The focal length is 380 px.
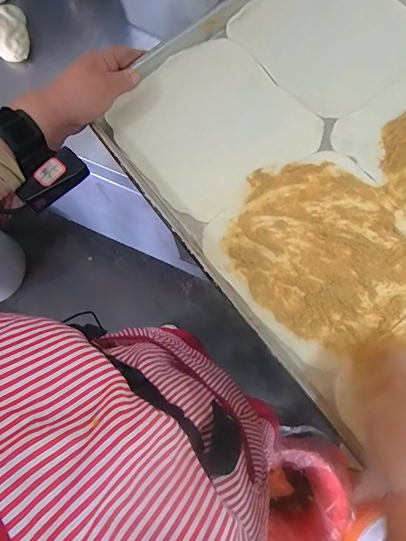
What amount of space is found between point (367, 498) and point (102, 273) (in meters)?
1.225

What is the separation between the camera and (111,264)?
1371 mm

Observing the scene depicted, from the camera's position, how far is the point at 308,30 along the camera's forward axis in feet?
1.485

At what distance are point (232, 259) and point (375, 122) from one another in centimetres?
22.6

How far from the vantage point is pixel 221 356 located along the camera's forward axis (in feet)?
4.251

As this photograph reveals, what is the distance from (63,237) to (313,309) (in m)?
1.106

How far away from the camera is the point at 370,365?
1.097 feet

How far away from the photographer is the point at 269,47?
447 millimetres

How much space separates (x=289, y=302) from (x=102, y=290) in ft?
3.681

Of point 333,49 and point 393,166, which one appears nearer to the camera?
point 393,166

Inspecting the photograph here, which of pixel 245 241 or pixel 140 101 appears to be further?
pixel 140 101

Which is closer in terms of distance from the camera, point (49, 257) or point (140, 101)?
point (140, 101)

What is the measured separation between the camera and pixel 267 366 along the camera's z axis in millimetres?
1278

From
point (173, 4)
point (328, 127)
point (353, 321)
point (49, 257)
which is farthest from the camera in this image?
point (49, 257)

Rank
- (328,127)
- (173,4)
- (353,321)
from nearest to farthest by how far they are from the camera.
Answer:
1. (353,321)
2. (328,127)
3. (173,4)

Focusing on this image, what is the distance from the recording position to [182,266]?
4.156 ft

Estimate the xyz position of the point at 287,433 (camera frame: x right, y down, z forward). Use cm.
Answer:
(23.0, 44.3, 104.7)

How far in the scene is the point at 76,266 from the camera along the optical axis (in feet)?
4.459

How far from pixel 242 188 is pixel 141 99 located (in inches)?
6.43

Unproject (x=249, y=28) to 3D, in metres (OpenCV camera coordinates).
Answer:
(0.057, -0.293, 0.450)

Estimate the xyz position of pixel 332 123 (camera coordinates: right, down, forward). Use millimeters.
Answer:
(147, -167, 426)

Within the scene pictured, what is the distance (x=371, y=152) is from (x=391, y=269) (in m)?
0.131

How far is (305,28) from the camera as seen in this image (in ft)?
1.484
